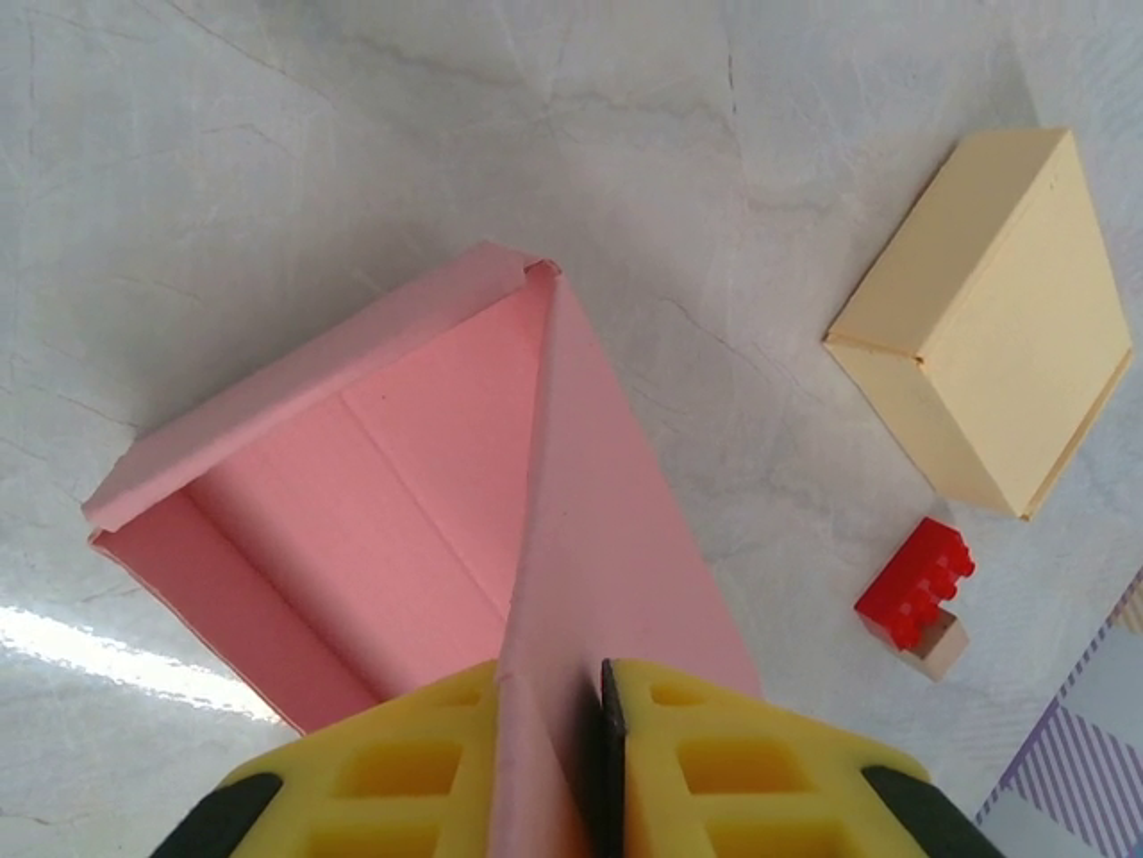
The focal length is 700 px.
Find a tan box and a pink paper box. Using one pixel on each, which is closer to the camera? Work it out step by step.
Tan box: at (983, 335), depth ≈ 26.7 cm
Pink paper box: at (442, 465), depth ≈ 19.1 cm
Depths: 19.1 < 26.7
Closer: pink paper box
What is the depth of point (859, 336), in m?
0.270
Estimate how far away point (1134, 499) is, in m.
0.517
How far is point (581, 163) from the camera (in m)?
0.206
